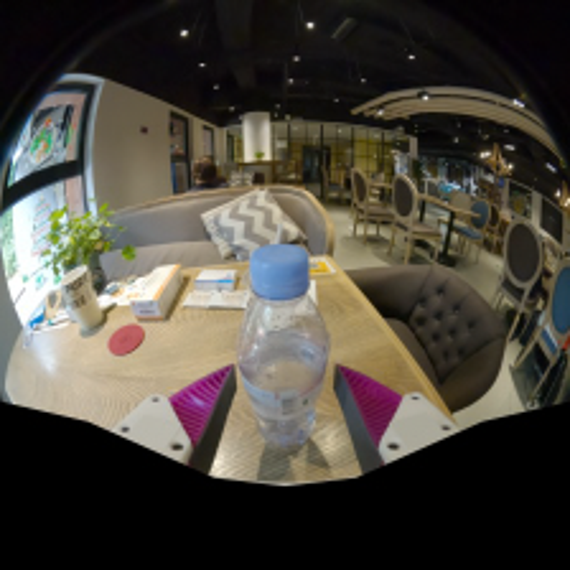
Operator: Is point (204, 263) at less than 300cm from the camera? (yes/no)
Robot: yes
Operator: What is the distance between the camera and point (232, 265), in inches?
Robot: Roughly 24.1in from the viewpoint.
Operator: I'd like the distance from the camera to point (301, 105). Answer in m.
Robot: Close to 4.316m.
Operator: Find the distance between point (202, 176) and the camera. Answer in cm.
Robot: Somewhere near 148.0cm.
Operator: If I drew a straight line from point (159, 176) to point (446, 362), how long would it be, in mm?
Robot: That's roughly 3530mm.
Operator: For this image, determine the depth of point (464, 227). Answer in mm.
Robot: 2324mm, roughly.
